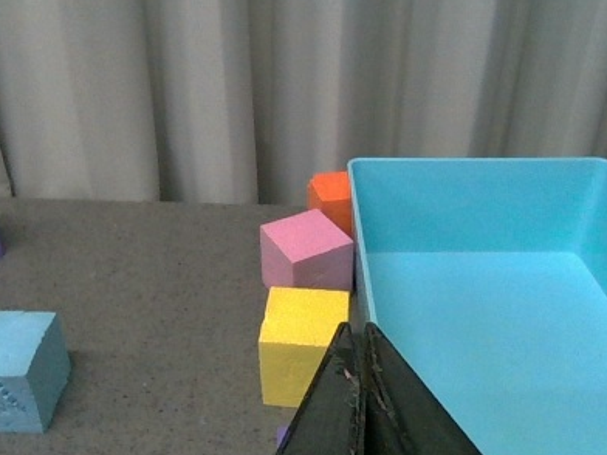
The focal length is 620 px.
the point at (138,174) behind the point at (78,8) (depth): 4.6 inches
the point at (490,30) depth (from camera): 23.1 inches
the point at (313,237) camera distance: 20.6 inches
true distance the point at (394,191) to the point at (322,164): 5.0 inches
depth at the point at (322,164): 27.1 inches
